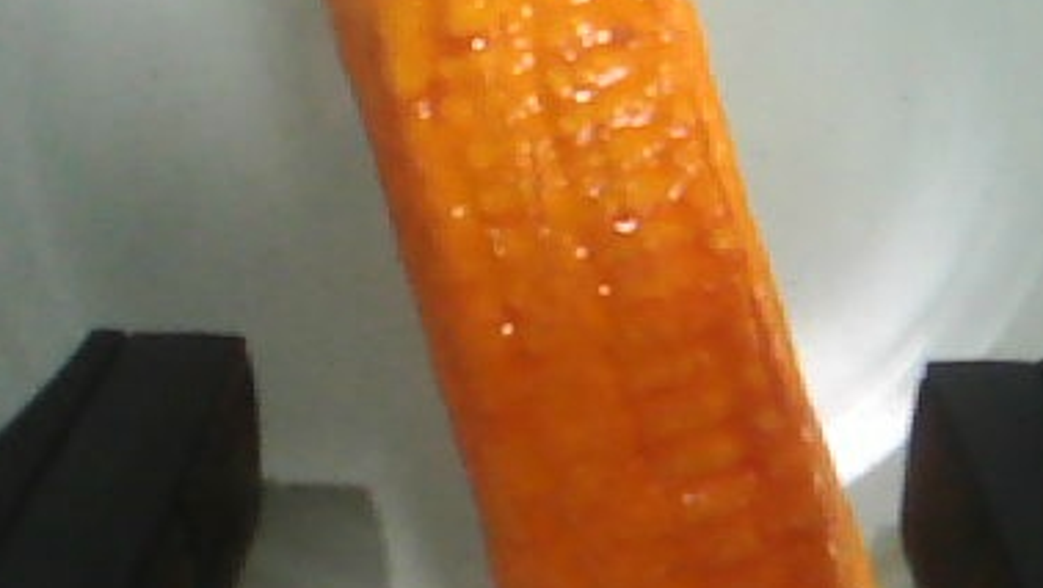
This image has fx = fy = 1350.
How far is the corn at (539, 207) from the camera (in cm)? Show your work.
Real span ≈ 3.4 cm
Endpoints: (402, 246), (734, 153)
Span in pixels = sqrt((734 - 402)^2 + (246 - 153)^2) = 345 px
Depth = focal length * real span / span in pixels = 1350 * 3.4 / 345 = 13.3 cm
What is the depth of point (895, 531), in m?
0.17
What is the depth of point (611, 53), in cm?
12.8
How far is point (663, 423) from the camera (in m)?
0.12
